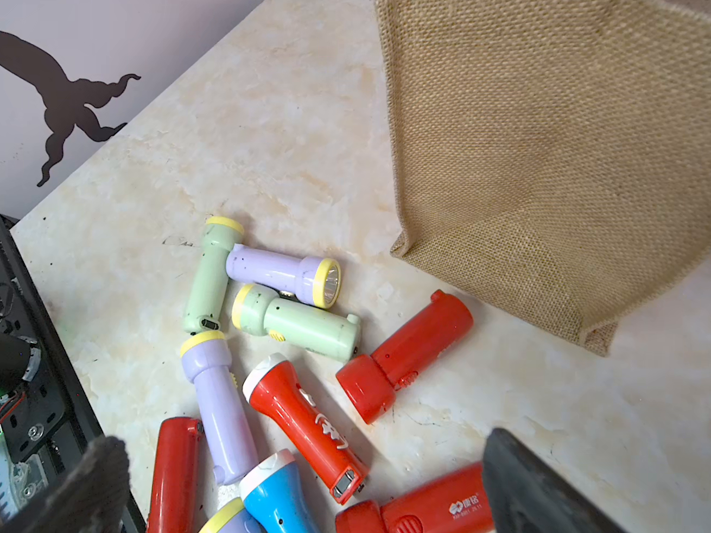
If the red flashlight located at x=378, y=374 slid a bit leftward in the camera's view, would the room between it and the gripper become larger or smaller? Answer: smaller
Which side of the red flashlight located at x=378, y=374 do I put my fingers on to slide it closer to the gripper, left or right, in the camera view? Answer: right
